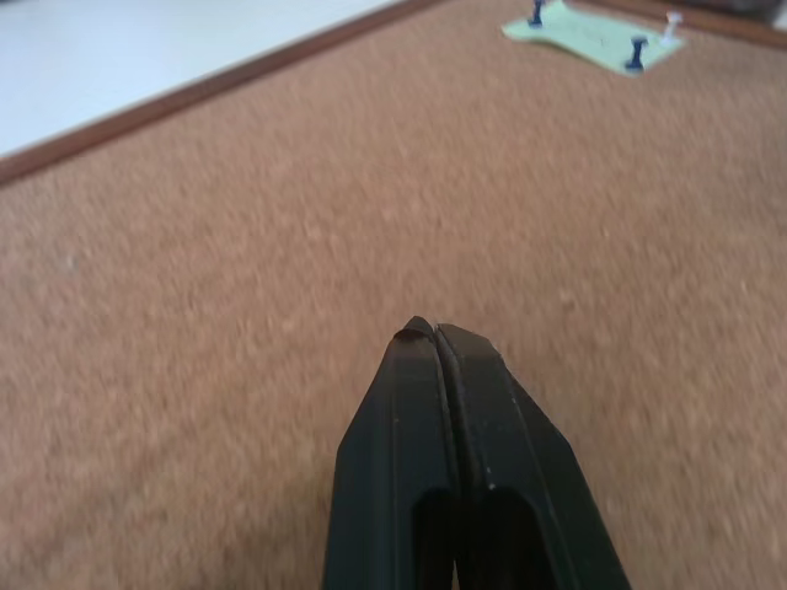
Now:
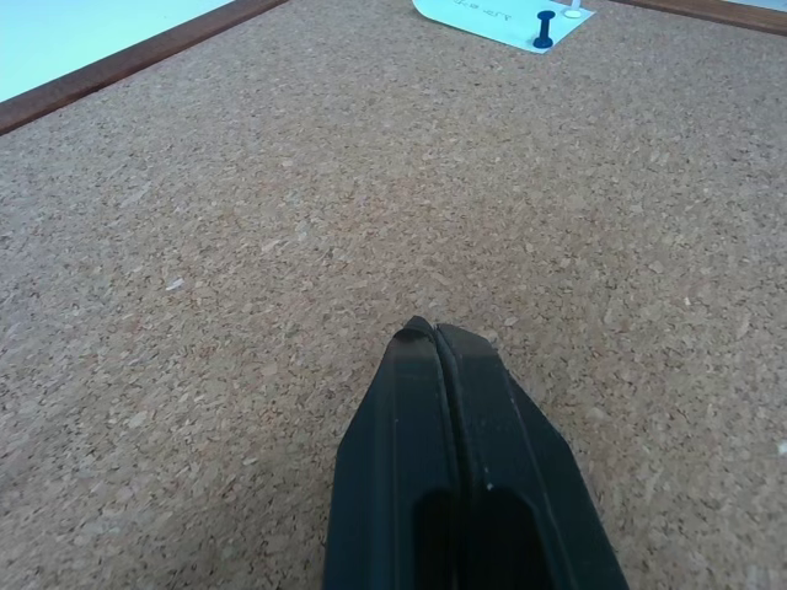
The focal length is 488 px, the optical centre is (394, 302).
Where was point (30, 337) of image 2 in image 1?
[202, 261]
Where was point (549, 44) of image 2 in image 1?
[639, 68]
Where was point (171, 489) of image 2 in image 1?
[310, 376]
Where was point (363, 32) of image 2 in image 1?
[470, 48]
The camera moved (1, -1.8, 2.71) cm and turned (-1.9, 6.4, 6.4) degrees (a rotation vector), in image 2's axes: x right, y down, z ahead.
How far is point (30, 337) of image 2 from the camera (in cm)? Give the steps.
In image 1: (202, 261)
Lens distortion: too large to triangulate
Depth by eye ≈ 11.4 cm
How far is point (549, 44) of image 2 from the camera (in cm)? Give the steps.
In image 1: (639, 68)
Lens distortion: small
Corrected for the turn = (639, 68) rotated by (1.9, -6.4, -6.4) degrees = (551, 37)
Shift in y = 37 − 44 = -7 px, too small to triangulate
Depth by eye ≈ 19.4 cm
